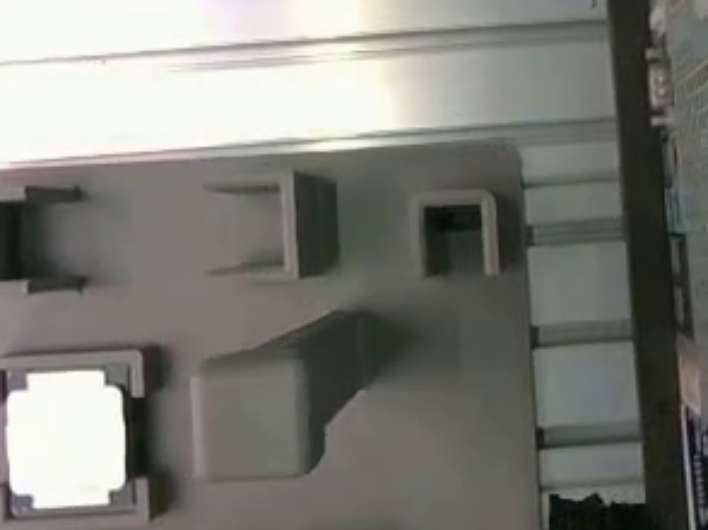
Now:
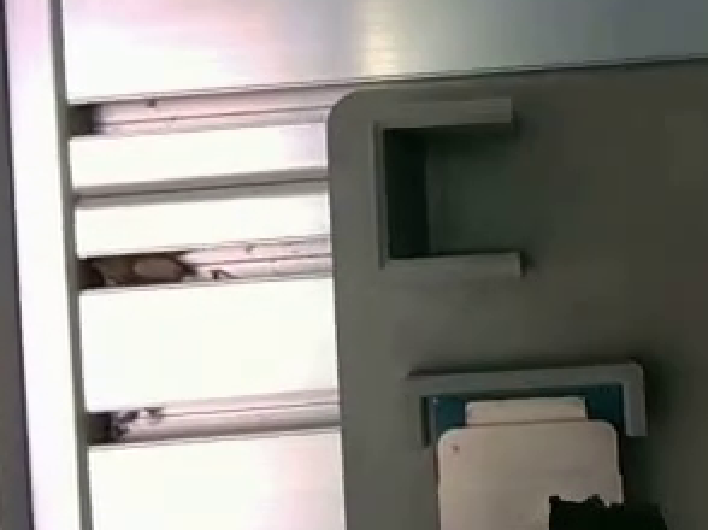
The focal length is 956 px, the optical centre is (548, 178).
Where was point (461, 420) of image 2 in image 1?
[23, 385]
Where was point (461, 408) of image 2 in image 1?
[24, 378]
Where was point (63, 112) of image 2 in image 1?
out of view
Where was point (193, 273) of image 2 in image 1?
out of view
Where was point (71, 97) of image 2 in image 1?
out of view
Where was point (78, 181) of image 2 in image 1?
out of view
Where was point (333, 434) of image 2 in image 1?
out of view
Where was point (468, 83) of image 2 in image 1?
[54, 164]
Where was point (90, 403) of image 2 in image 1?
out of view
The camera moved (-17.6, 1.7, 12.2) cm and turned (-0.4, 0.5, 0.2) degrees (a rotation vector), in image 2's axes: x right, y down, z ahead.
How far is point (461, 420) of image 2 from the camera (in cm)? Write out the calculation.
Same point in image 1: (23, 385)
Lens distortion: small
Without the rotation = (23, 385) rotated by (0.4, -0.5, -0.2) degrees = (14, 381)
Disparity in x = 14 - 461 = -447 px
Pixels from centre = 14 - 548 = -534 px
Depth = (focal length * move right - pixels from centre * move ahead) / disparity = (956 * (-17.6) - (-534) * 12.2) / (-447) = (-16825.6 - (-6514.8)) / (-447) = -10310.8 / (-447) = 23.1 cm
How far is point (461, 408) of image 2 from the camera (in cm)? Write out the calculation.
Same point in image 1: (24, 378)
Lens distortion: small
Without the rotation = (24, 378) rotated by (0.4, -0.5, -0.2) degrees = (15, 374)
Disparity in x = 15 - 461 = -446 px
Pixels from centre = 15 - 548 = -533 px
Depth = (focal length * move right - pixels from centre * move ahead) / disparity = (956 * (-17.6) - (-533) * 12.2) / (-446) = (-16825.6 - (-6502.6)) / (-446) = -10323 / (-446) = 23.1 cm
